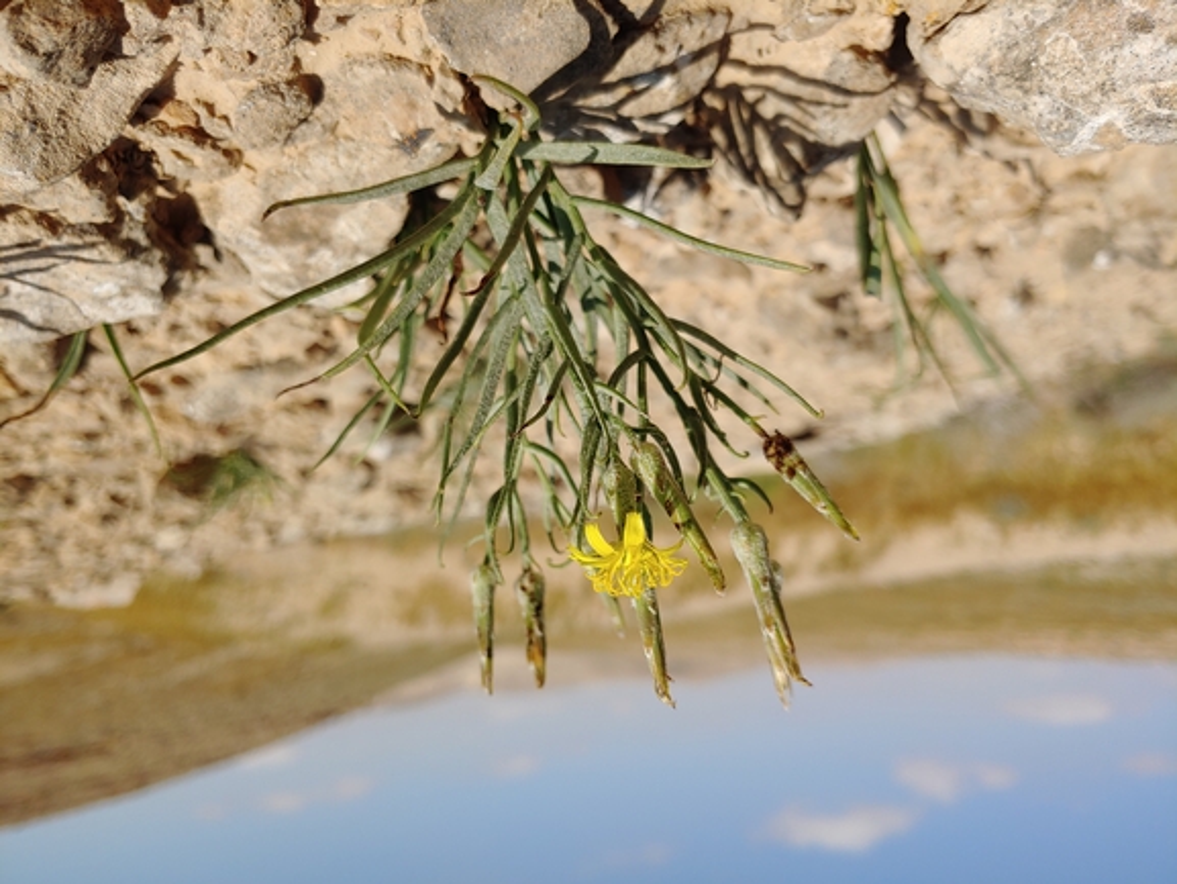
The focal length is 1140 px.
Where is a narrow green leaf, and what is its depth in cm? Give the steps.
Location: (327, 286)
Opposite edges: (135, 376), (470, 201)
Apparent size = √((470 − 135)² + (376 − 201)²) = 378 px
Real size ≈ 6.8 cm
Distance from the camera = focal length × real size / apparent size = 1140 × 6.8 / 378 = 20.5 cm
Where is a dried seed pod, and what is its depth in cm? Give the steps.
Location: (768, 605)
Opposite edges: (745, 523), (788, 707)
Apparent size = √((788 − 745)² + (707 − 523)²) = 189 px
Real size ≈ 3.3 cm
Distance from the camera = focal length × real size / apparent size = 1140 × 3.3 / 189 = 19.9 cm
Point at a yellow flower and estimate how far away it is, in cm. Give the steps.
Location: (627, 560)
Opposite edges: (570, 554), (684, 566)
Apparent size = √((684 − 570)² + (566 − 554)²) = 115 px
Real size ≈ 1.9 cm
Distance from the camera = focal length × real size / apparent size = 1140 × 1.9 / 115 = 18.8 cm
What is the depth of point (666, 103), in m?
0.242
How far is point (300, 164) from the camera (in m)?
0.239
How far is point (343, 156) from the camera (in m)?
0.238
